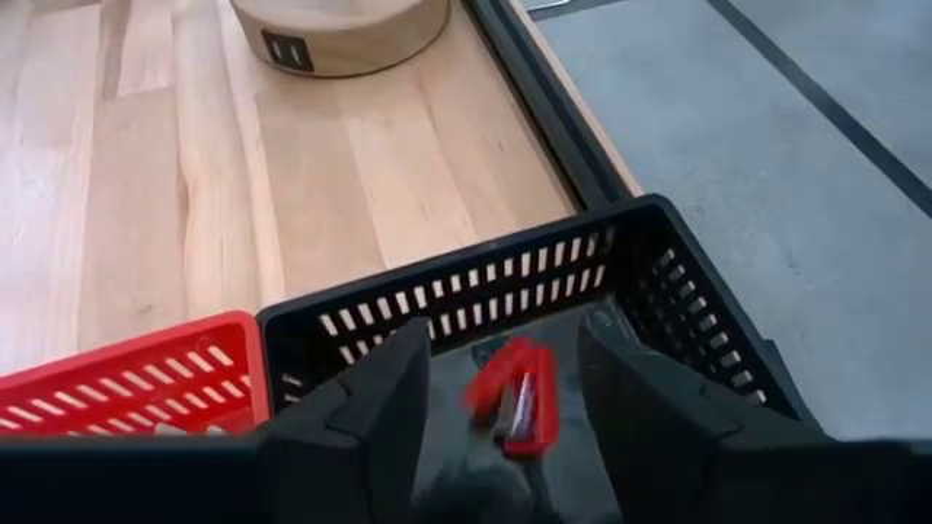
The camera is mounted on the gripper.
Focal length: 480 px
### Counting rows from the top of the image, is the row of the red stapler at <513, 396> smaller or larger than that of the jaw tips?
larger

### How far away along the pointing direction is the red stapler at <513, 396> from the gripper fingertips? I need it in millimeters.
around 64 millimeters

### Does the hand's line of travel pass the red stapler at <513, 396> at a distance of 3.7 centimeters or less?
no

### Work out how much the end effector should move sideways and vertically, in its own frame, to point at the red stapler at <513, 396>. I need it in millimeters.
9 millimeters right; 62 millimeters down

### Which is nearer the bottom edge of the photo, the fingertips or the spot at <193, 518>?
the spot at <193, 518>

